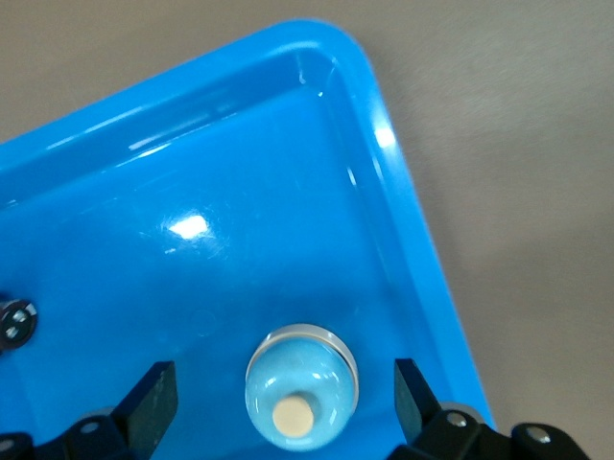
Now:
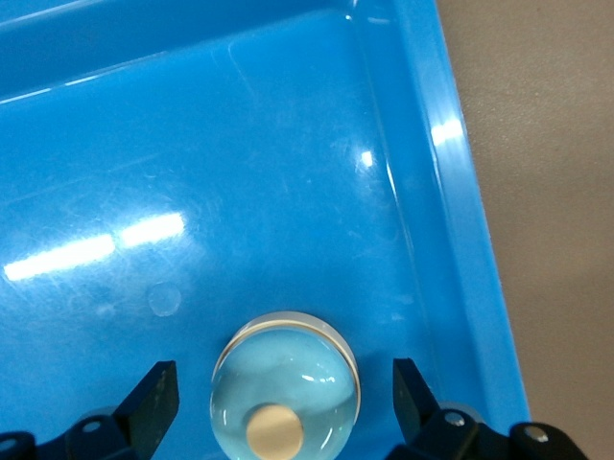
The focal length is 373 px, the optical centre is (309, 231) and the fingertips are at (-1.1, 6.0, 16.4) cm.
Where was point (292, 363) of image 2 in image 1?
[303, 365]
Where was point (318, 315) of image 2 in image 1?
[322, 325]
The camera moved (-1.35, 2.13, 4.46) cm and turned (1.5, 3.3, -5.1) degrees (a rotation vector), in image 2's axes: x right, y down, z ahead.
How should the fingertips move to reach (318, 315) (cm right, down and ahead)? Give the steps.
Match in image 1: (322, 325)
Lens distortion: small
Corrected for the turn = (322, 325) rotated by (-1.5, -3.3, 5.1) degrees = (292, 335)
Disparity in x = 292 - 318 = -26 px
Pixels from centre = 292 - 309 = -17 px
Depth = (focal length · move right - pixels from centre · move ahead) / disparity = (373 · (-1.35) - (-17) · 4.46) / (-26) = (-503.55 - (-75.82)) / (-26) = -427.73 / (-26) = 16.5 cm
Right of the camera = (x - centre x) · depth / focal length = (318 - 309) · 16.5 / 373 = 0.4 cm
Down from the camera = (y - centre y) · depth / focal length = (315 - 231) · 16.5 / 373 = 3.7 cm
From the fingertips = (right, down, depth) - fingertips = (0.4, 3.7, 16.5) - (-1.1, 6.0, 16.4) = (1.5, -2.3, 0.1) cm
Would the fingertips close on that exact spot? no
